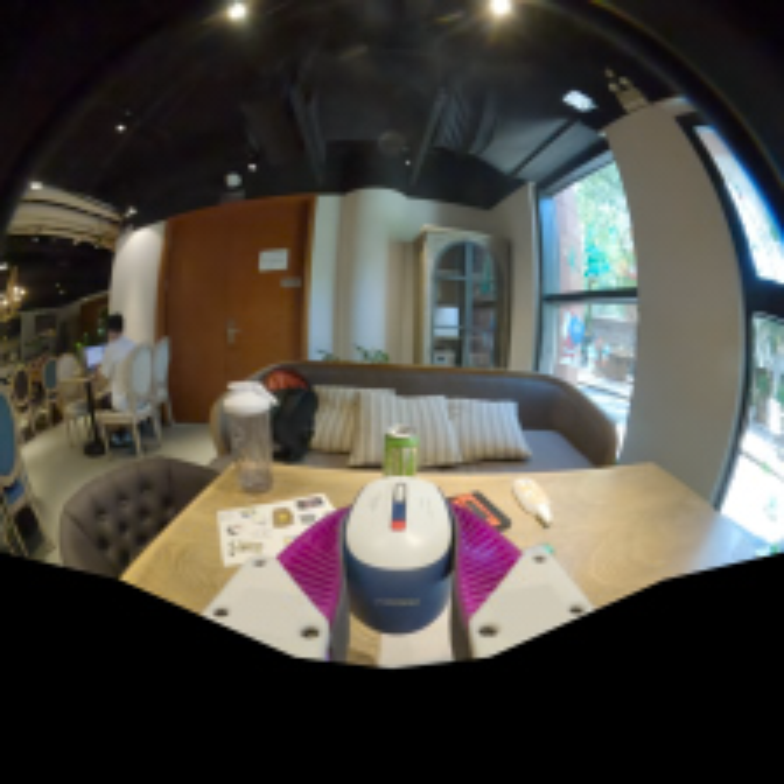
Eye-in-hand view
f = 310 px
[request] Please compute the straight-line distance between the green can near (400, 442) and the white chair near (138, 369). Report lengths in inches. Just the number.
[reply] 103.3
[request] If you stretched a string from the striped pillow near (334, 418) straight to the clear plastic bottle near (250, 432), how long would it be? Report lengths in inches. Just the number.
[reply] 36.2
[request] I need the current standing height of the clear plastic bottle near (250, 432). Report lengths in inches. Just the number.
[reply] 8.1
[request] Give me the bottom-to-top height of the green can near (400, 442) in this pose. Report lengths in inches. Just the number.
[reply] 6.0
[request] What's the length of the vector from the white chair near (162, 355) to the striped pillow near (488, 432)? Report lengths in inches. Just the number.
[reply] 121.4
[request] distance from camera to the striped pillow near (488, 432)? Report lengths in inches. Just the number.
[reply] 51.2
